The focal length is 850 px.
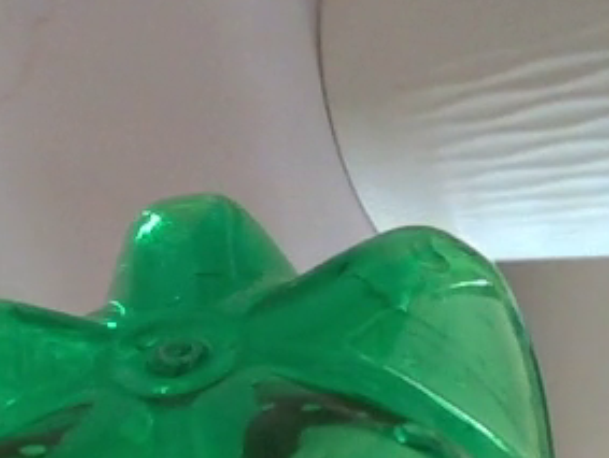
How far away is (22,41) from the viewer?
27.7 centimetres

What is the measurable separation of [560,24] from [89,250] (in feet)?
0.78

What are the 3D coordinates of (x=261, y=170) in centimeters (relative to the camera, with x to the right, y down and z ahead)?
(-2.1, -2.7, 39.9)

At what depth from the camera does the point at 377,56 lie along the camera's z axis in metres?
0.45

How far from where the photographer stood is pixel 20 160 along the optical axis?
0.27 meters

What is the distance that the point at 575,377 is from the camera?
0.73m

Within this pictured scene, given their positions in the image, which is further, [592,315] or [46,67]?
[592,315]

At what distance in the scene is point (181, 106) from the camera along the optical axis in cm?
35.1

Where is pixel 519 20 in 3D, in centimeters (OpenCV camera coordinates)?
(10.0, -9.8, 40.5)

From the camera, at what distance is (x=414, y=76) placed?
43.7 centimetres

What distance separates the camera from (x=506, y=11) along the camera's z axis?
0.41 metres

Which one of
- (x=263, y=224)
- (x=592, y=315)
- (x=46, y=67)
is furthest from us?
(x=592, y=315)

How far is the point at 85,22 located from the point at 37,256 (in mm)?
92

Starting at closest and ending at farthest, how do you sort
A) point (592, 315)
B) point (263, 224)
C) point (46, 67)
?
point (46, 67)
point (263, 224)
point (592, 315)

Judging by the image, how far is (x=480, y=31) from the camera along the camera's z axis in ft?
1.36

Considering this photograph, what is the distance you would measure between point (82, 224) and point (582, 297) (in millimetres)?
540

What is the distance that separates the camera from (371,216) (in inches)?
19.28

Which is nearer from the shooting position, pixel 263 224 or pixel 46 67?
pixel 46 67

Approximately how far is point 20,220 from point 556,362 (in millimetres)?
568

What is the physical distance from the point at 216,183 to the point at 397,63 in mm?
132

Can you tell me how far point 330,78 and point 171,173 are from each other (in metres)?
0.15

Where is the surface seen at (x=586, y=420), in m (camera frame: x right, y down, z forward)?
(0.229, 0.157, 0.719)
